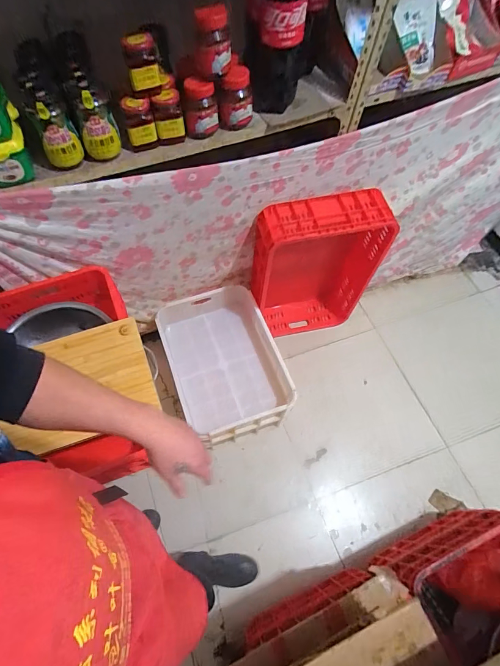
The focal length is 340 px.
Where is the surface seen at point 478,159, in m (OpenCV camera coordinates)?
(0.810, -0.607, 1.386)

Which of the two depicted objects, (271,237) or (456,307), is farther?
(456,307)

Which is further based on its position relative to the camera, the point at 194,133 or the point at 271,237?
the point at 271,237

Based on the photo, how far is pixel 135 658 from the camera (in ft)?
1.395

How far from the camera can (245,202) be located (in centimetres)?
111.7

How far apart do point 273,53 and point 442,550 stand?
4.286 feet

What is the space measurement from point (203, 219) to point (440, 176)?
2.831 feet

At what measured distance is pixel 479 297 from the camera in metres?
1.788

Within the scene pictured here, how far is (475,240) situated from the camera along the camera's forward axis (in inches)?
73.91

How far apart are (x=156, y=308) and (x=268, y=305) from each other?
1.776 feet

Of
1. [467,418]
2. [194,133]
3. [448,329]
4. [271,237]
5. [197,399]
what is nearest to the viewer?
[194,133]

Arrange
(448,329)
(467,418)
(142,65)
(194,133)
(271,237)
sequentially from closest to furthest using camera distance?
(142,65)
(194,133)
(271,237)
(467,418)
(448,329)

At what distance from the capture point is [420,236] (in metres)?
1.557

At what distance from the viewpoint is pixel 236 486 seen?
1296mm

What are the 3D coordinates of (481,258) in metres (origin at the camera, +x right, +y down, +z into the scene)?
(1.153, -0.354, 1.896)

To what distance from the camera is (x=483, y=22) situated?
3.668 ft

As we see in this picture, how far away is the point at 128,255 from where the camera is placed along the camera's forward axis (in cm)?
109.3

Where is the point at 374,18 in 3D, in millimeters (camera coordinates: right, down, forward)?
(271, -701, 887)

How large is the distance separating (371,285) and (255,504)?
1119mm

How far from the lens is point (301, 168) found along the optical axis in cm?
110.7

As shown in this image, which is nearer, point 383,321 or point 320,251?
point 320,251

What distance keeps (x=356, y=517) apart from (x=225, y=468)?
20.57 inches

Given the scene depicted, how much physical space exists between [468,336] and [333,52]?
129.7 cm
